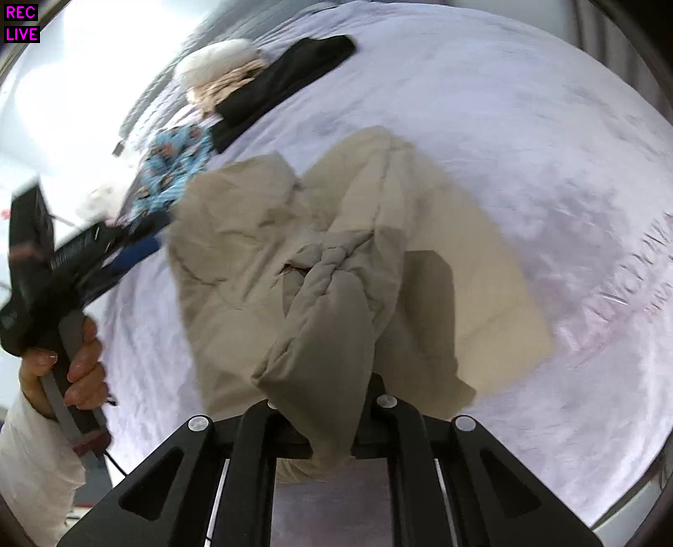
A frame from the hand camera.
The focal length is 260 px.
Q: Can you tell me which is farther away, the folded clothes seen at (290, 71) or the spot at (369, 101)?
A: the folded clothes seen at (290, 71)
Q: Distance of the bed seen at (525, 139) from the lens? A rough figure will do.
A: approx. 20 cm
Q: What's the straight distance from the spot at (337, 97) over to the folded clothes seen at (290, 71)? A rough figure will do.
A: approx. 26 cm
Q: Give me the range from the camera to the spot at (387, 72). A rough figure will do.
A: approx. 38 cm
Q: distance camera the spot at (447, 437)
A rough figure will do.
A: approx. 6 cm
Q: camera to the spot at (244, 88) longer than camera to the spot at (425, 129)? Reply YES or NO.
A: YES
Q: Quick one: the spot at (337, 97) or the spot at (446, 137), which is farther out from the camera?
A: the spot at (337, 97)
